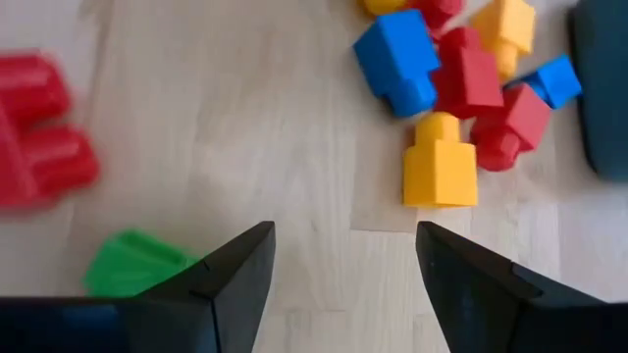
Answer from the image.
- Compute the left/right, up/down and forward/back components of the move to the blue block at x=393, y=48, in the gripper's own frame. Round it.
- Right: 3 centimeters, up: 6 centimeters, forward: 10 centimeters
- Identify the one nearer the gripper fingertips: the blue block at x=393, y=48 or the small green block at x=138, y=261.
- The small green block
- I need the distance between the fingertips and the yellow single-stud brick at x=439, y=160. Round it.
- 10 centimeters
